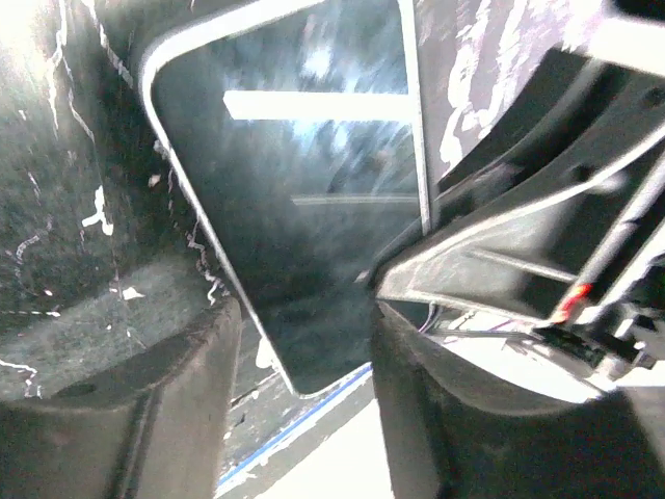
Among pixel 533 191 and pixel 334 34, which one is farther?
pixel 533 191

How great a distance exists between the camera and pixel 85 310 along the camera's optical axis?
145 mm

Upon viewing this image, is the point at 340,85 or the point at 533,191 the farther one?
the point at 533,191

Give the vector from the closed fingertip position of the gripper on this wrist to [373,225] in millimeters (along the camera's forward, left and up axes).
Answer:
(7, -24, 28)

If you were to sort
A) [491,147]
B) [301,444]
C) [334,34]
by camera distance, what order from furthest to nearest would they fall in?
[301,444], [491,147], [334,34]

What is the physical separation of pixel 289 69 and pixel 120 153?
2.28 inches

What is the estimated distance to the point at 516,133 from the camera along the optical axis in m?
0.185

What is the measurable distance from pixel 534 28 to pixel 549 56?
0.128 metres

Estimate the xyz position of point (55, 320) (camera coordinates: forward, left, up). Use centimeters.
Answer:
(13.9, 8.9, -2.3)

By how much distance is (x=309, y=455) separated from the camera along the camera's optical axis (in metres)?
0.352

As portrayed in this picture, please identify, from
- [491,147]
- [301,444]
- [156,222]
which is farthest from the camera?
[301,444]

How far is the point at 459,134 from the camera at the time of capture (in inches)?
11.26

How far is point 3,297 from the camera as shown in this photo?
124 mm

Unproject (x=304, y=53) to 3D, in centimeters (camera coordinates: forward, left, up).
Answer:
(11.2, 0.7, 4.9)

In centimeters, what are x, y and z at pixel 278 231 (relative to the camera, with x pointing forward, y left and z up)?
(13.7, 1.6, 0.6)

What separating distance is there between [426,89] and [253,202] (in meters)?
0.146

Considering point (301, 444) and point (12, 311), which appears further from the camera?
point (301, 444)

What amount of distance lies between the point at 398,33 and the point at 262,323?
0.326 feet

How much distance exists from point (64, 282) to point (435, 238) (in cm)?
12.4

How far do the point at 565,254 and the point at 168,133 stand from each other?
0.152m

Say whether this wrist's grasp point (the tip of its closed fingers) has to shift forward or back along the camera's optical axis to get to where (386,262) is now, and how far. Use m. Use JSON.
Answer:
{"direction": "forward", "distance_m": 0.019}

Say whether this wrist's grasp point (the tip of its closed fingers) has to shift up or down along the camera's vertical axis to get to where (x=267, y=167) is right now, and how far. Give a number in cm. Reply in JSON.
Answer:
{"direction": "up", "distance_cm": 4.2}

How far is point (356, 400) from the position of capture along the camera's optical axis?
370mm

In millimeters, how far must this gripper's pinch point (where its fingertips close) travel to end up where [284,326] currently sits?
16

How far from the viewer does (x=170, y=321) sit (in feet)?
0.579

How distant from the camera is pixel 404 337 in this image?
0.351ft

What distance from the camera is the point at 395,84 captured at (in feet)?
0.428
